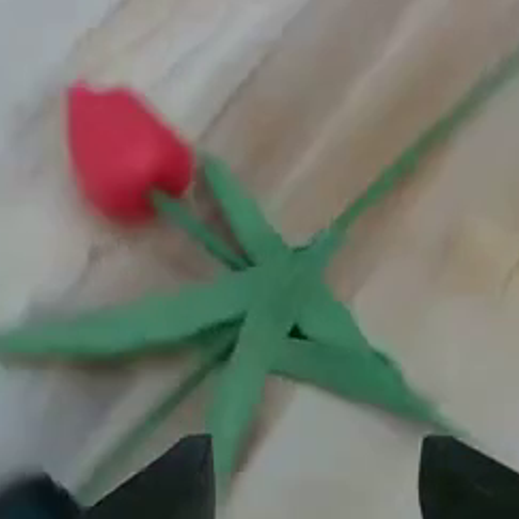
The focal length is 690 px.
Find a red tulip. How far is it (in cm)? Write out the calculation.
Position in the image: (124, 148)
Edge pixels: (66, 103), (153, 191)
Span in pixels = √((153 - 66)² + (191 - 103)²) = 124 px
Physical span ≈ 3.8 cm
Depth = focal length × physical span / span in pixels = 690 × 3.8 / 124 = 21.1 cm
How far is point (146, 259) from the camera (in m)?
0.228
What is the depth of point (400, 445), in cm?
23.1
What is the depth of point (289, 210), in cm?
24.4
